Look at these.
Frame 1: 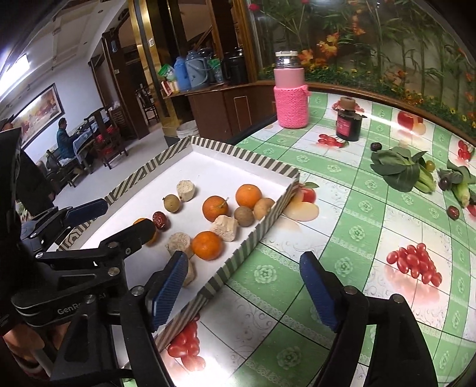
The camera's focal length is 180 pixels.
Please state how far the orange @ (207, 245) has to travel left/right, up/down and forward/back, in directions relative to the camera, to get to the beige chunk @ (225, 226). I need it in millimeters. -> 17 mm to the right, 17 mm up, 13 mm forward
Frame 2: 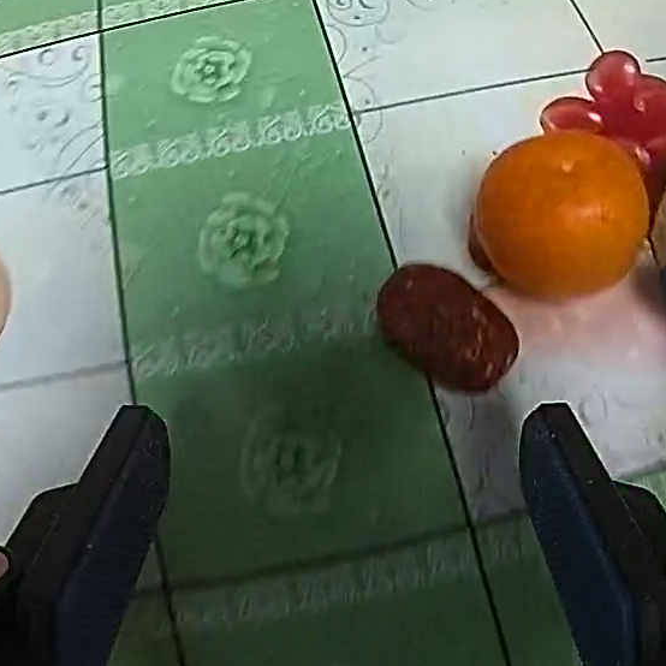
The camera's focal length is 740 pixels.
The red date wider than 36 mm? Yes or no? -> no
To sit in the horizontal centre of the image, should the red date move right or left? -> left
